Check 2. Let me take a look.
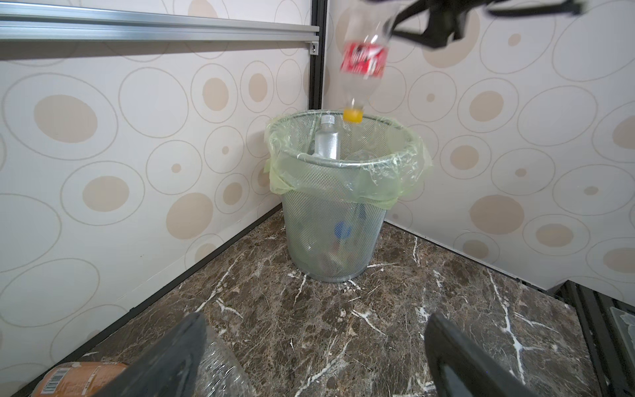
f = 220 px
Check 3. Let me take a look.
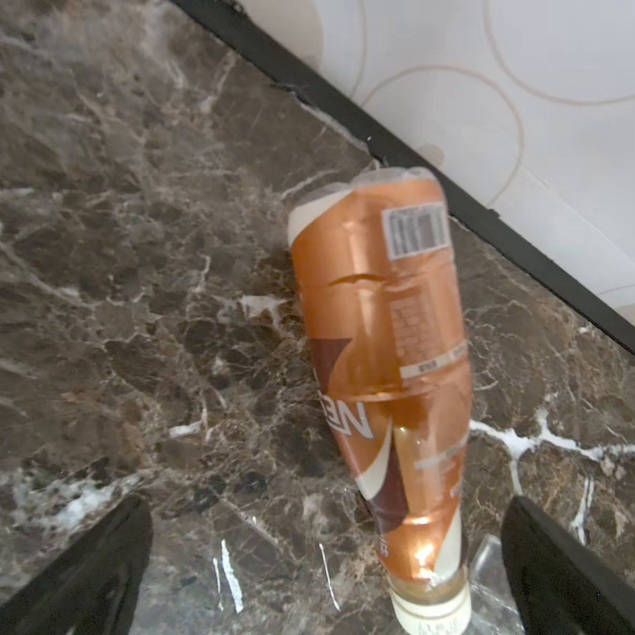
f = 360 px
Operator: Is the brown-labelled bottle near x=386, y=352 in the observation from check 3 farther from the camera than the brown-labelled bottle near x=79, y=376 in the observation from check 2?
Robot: nope
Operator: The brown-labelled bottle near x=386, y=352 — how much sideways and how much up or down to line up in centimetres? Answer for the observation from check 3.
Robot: right 2.1 and up 2.9
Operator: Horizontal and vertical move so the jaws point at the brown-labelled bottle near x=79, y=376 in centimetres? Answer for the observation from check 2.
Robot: left 30.8 and down 23.8
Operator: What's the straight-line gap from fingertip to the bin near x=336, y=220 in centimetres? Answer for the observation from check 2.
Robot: 29.5
